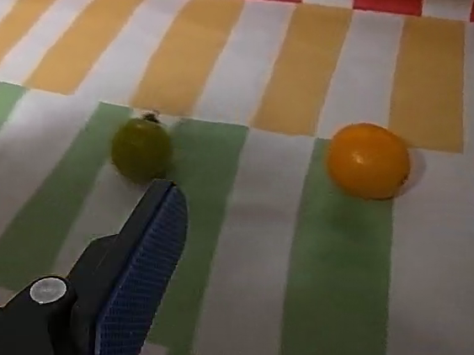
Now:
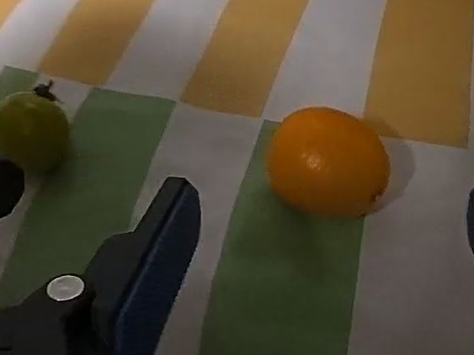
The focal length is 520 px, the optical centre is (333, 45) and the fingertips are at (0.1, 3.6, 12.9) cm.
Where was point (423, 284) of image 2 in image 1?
[439, 241]
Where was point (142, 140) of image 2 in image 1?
[226, 154]
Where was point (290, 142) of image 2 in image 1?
[342, 147]
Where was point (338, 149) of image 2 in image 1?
[377, 150]
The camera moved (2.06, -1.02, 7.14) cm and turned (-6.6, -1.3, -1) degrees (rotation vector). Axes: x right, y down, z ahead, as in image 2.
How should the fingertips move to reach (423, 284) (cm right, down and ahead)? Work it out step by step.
Same point in image 1: (439, 241)
Lens distortion: large, but it has little effect on this depth
With the camera's turn undone = (439, 241) rotated by (6.6, 1.3, 1) degrees = (445, 178)
Disparity in y = 178 − 284 = -106 px
Pixels from centre = 178 − 45 = 133 px
Depth = (focal length × move down − pixels from centre × move ahead) / disparity = (520 × (-1.02) − 133 × 7.14) / (-106) = (-530.4 − 949.62) / (-106) = -1480.02 / (-106) = 14.0 cm
Right of the camera ≈ 2.7 cm
Down from the camera ≈ 7.0 cm
Offset = (right, down, depth) − fingertips = (2.7, 7.0, 14.0) − (0.1, 3.6, 12.9) = (2.6, 3.4, 1.1) cm
Between the fingers? no
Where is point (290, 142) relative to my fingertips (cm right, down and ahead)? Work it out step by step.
Same point in image 1: (342, 147)
Lens distortion: small
With the camera's turn undone = (342, 147) rotated by (6.6, 1.3, 1) degrees = (352, 86)
Disparity in x = 352 − 290 = 62 px
Pixels from centre = 352 − 333 = 19 px
Depth = (focal length × move right − pixels from centre × move ahead) / disparity = (520 × 2.06 − 19 × 7.14) / 62 = (1071.2 − 135.66) / 62 = 935.54 / 62 = 15.1 cm
Right of the camera = (x − centre x) × depth / focal length = (290 − 333) × 15.1 / 520 = -1.2 cm
Down from the camera = (y − centre y) × depth / focal length = (142 − 45) × 15.1 / 520 = 2.8 cm
Offset = (right, down, depth) − fingertips = (-1.2, 2.8, 15.1) − (0.1, 3.6, 12.9) = (-1.3, -0.8, 2.2) cm
Between the fingers? no
